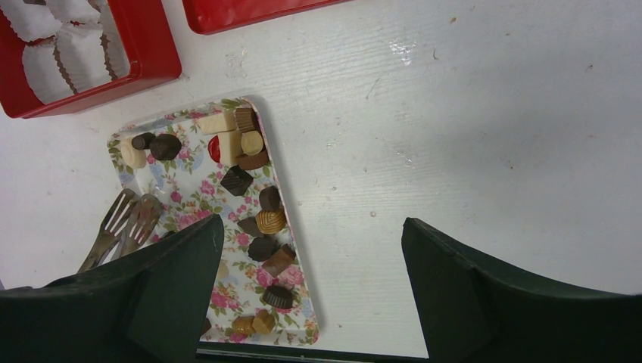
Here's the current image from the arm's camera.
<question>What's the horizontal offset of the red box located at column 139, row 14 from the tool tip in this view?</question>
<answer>I'd say 16.3 centimetres to the left.</answer>
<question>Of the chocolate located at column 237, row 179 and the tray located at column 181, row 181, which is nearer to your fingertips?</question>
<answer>It's the chocolate that's closer.</answer>
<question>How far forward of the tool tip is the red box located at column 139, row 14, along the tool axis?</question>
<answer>Close to 23.1 centimetres.</answer>
